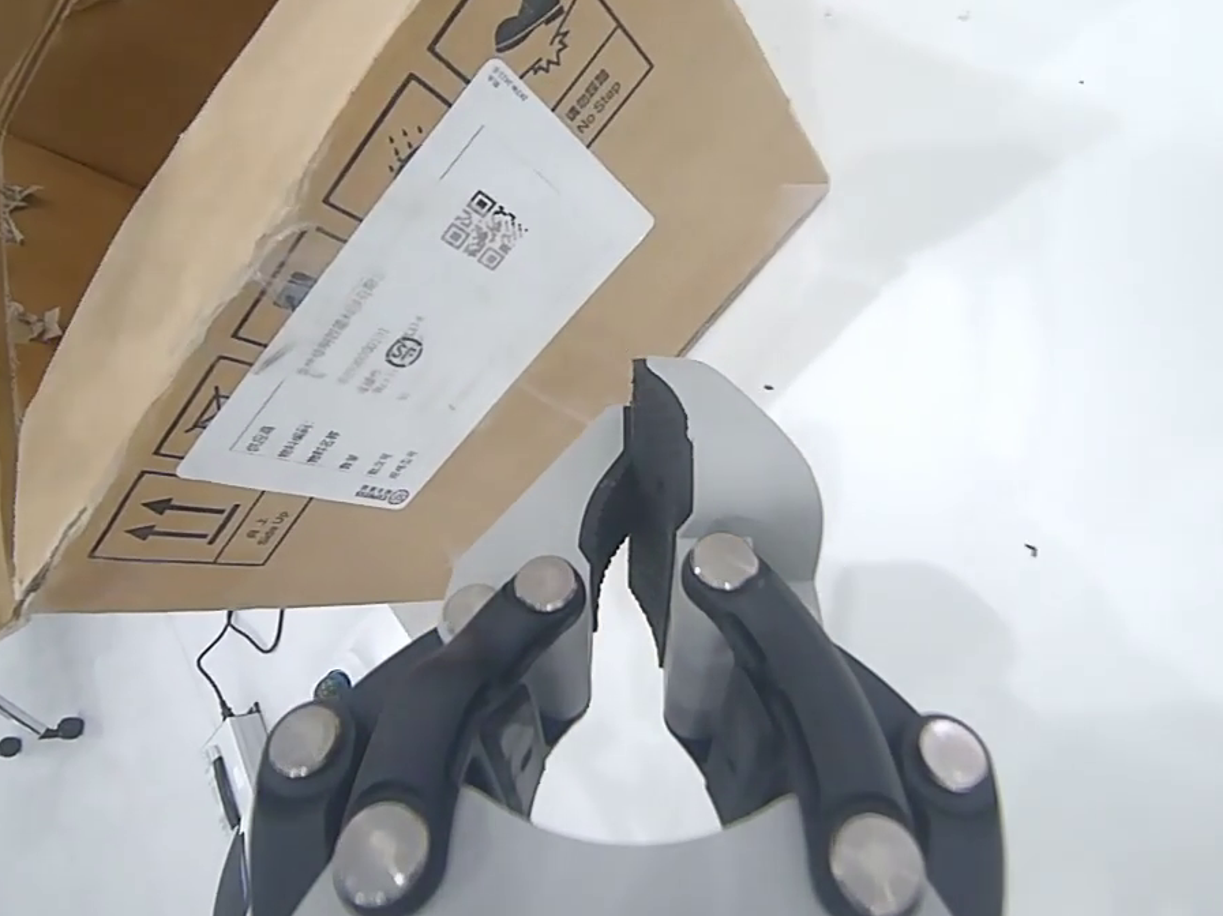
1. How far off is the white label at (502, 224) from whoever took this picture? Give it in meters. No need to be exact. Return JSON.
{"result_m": 0.17}
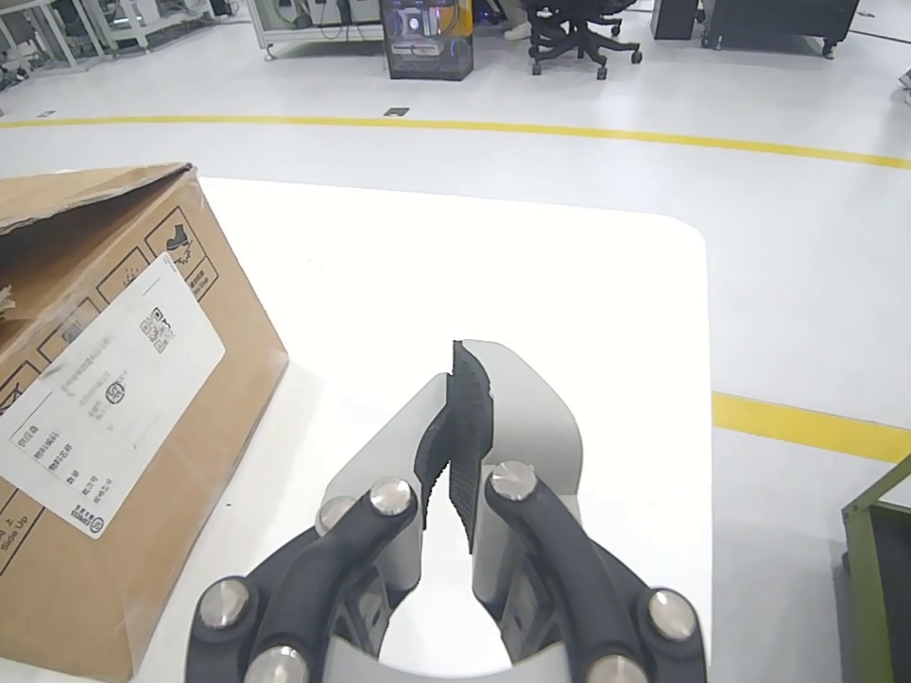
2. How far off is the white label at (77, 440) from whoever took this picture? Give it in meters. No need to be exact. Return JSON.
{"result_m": 0.20}
